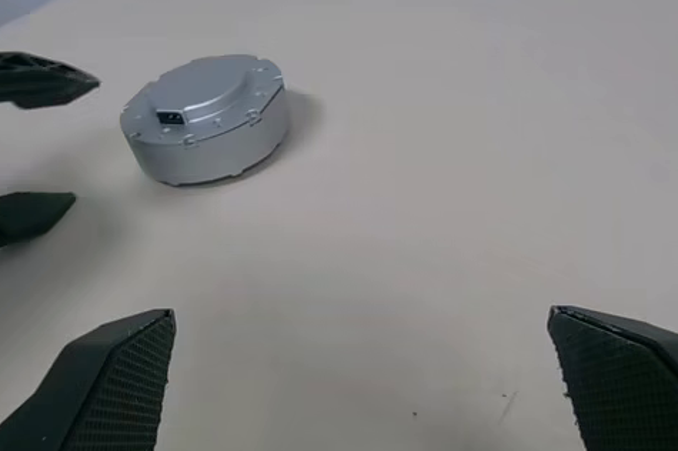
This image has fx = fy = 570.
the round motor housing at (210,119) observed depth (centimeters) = 28.8
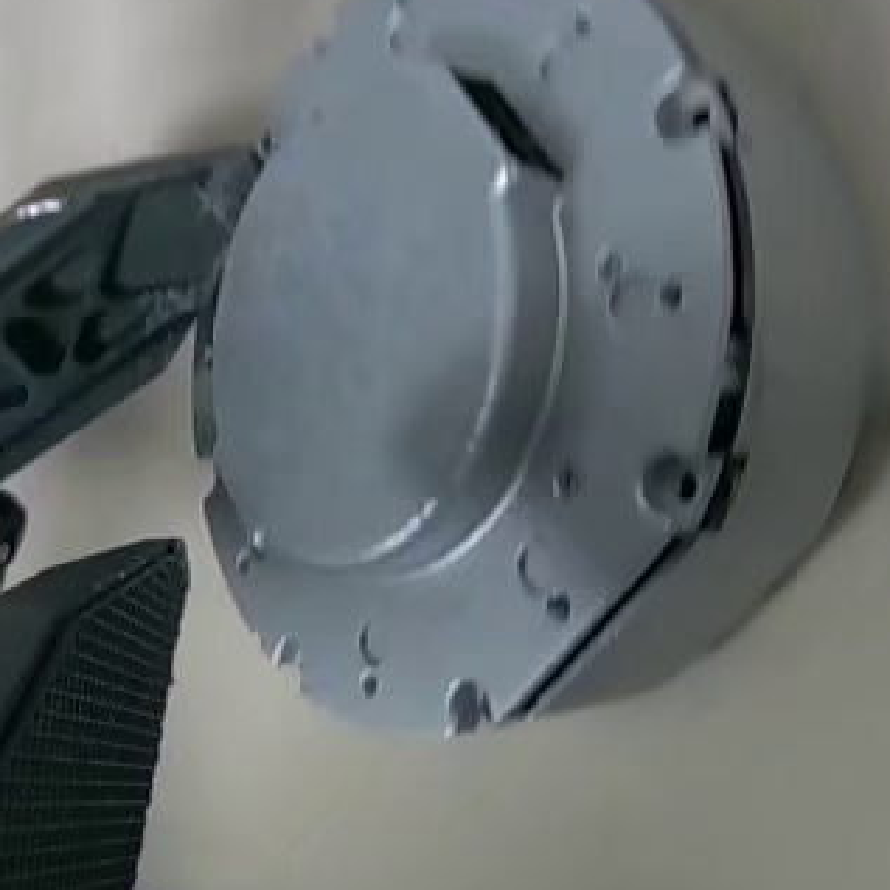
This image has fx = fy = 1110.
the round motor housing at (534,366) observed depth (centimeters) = 11.2
